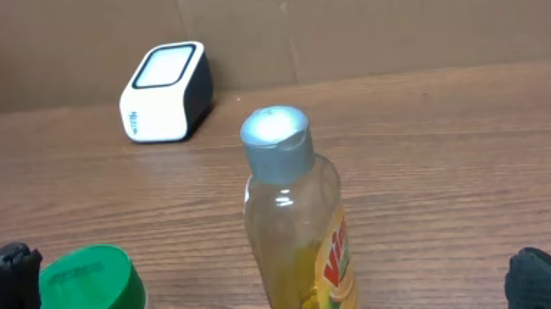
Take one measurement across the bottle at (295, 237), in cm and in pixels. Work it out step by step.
Actual span: about 4.5 cm
Edge pixels: (252, 246), (345, 227)
Span in pixels = sqrt((345 - 252)^2 + (246 - 227)^2) = 95 px
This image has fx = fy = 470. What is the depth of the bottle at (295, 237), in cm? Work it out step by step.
Depth = focal length * actual span / span in pixels = 470 * 4.5 / 95 = 22.3 cm
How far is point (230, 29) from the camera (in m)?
0.652
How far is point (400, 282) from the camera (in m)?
0.315
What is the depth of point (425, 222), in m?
0.363
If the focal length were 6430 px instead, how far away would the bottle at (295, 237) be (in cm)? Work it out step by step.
Depth = focal length * actual span / span in pixels = 6430 * 4.5 / 95 = 304.6 cm
